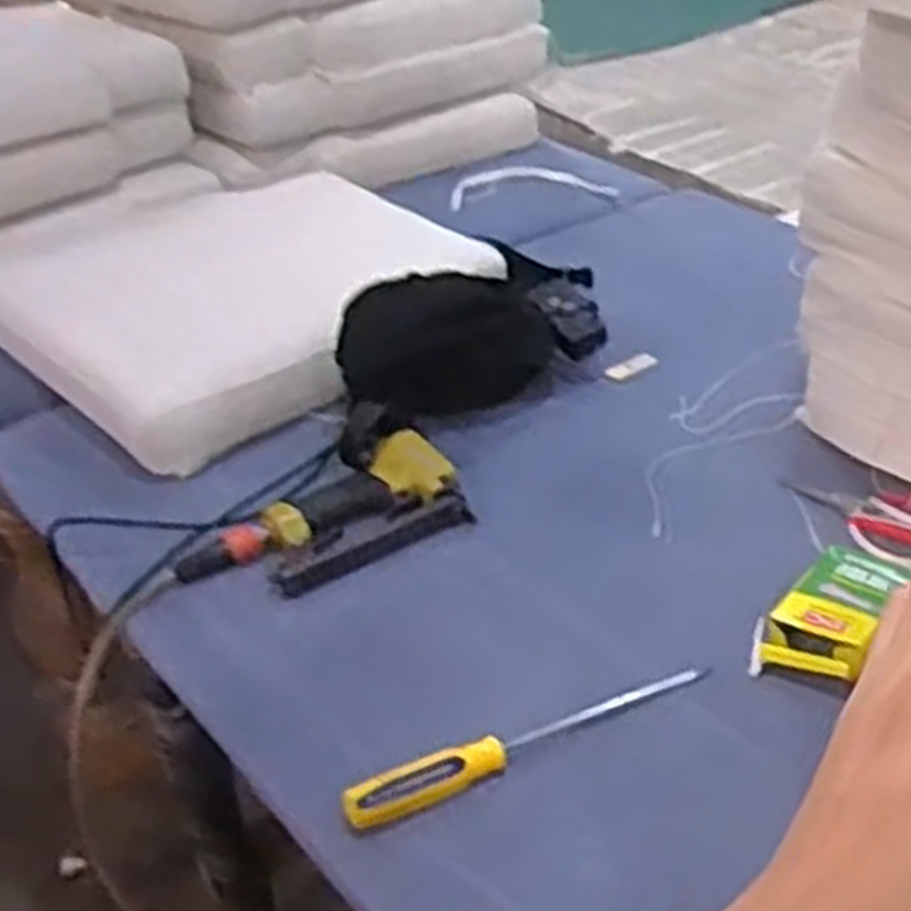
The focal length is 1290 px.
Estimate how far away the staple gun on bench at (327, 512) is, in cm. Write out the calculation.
Edges: (171, 574), (444, 453)
True span ≈ 26.6 cm
Span in pixels = √((444 − 171)² + (574 − 453)²) = 299 px
Distance = focal length × true span ÷ span in pixels = 1290 × 26.6 ÷ 299 = 114.8 cm
